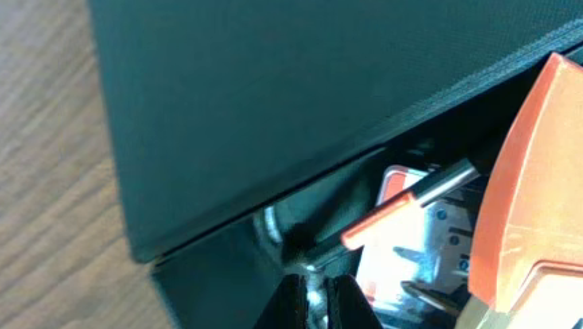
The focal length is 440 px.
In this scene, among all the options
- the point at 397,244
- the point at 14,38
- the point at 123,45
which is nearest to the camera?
the point at 123,45

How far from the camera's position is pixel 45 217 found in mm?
232

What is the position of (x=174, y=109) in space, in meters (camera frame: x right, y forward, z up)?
(-0.033, 0.127, 0.016)

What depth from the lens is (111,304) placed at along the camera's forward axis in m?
0.231

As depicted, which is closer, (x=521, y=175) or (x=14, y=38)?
(x=521, y=175)

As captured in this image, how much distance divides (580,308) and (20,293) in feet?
0.852

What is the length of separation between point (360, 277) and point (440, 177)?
6.5 cm

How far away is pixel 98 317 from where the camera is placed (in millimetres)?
234

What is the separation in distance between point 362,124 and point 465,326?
82mm

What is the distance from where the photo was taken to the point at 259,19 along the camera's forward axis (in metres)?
0.117

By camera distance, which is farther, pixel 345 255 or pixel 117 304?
pixel 117 304

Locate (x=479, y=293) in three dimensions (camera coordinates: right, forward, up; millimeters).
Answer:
(57, 129, -39)

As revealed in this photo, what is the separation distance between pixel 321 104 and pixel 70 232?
6.95 inches

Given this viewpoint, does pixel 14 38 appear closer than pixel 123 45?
No

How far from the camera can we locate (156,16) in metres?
0.136

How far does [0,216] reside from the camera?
0.239 metres

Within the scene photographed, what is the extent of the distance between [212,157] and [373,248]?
3.73 inches

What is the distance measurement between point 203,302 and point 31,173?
0.457 ft

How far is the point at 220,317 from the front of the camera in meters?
0.149

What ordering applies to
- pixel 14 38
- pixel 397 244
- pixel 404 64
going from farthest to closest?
pixel 14 38, pixel 397 244, pixel 404 64

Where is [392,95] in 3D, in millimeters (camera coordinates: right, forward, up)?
(25, 104, 17)

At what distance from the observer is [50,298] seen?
0.240m

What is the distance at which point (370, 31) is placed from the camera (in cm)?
10.6
